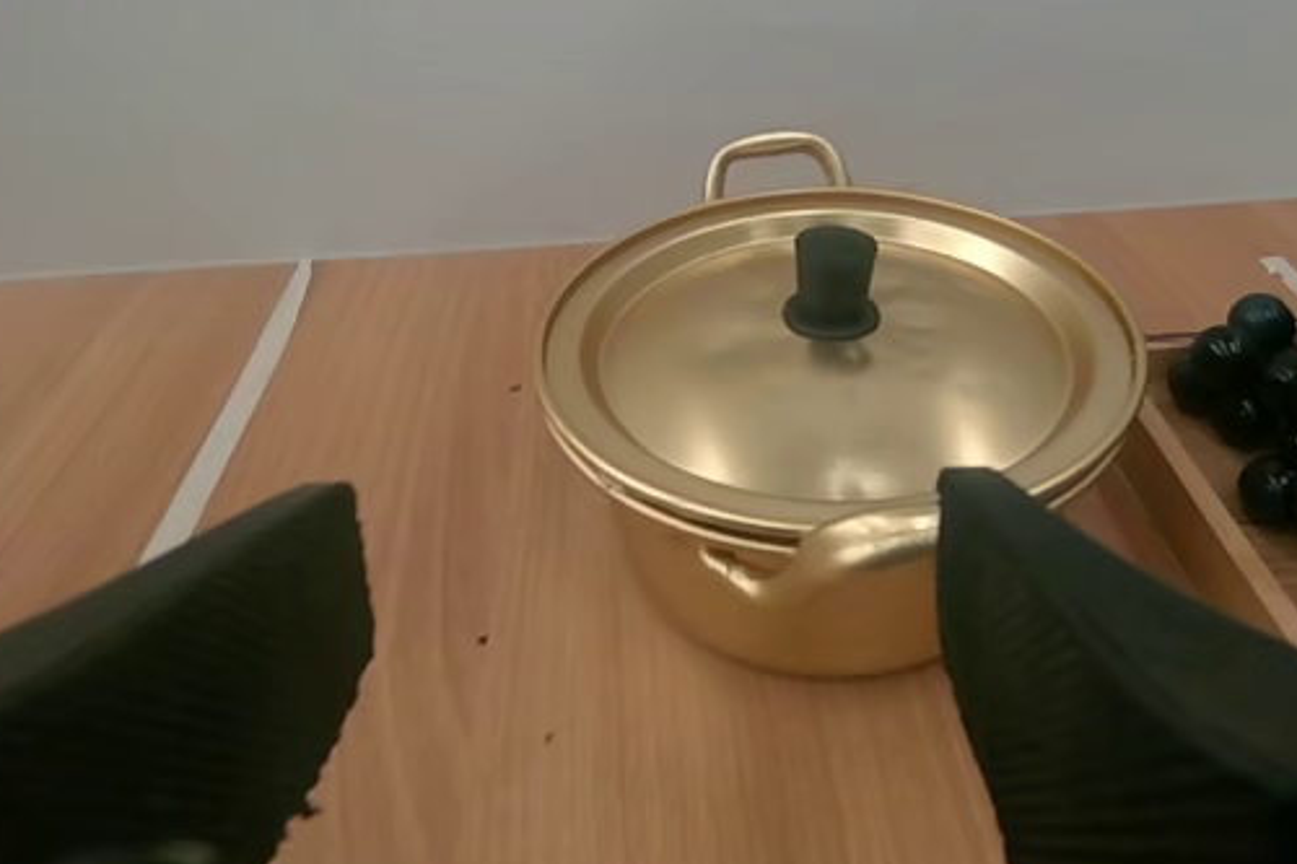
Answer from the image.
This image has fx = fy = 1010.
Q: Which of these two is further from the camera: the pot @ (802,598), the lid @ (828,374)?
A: the lid
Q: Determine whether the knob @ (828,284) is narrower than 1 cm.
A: no
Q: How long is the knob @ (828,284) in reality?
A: 3.2 cm
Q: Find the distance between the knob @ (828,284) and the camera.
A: 27.5 cm
